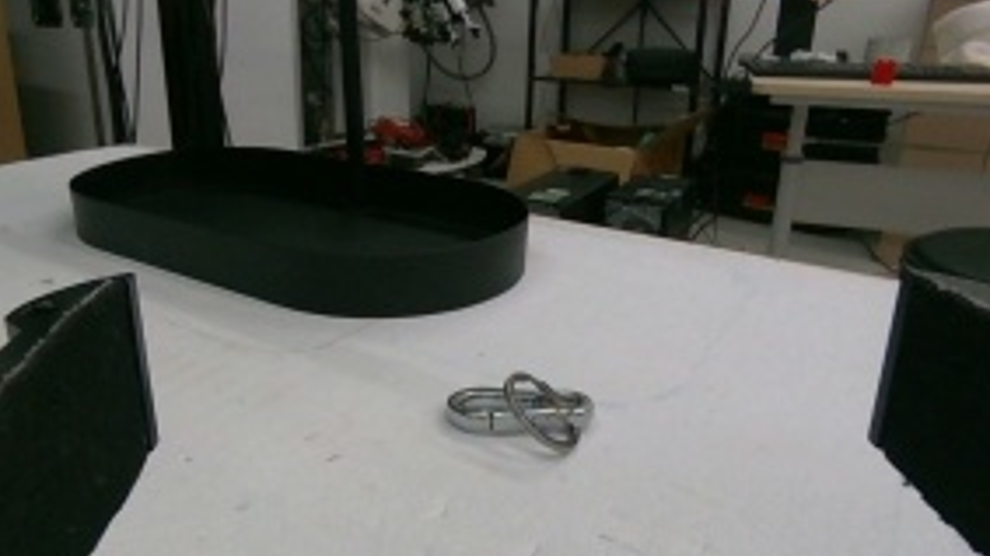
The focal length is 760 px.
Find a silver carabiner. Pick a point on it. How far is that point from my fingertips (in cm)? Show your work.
Where the fingertips would meet: pixel (489, 330), depth ~ 11.2 cm
Silver carabiner: pixel (526, 407), depth ~ 25.9 cm
Ahead = object depth - fingertip depth = 25.9 - 11.2 = 14.7 cm
Right of the fingertips ~ 2.4 cm
Down from the fingertips ~ 3.7 cm
Distance = sqrt(ahead**2 + right**2 + down**2) = sqrt(14.7**2 + 2.4**2 + 3.7**2) = 15.3 cm
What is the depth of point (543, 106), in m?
3.568
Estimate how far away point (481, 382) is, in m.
0.289
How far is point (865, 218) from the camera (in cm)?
169.8
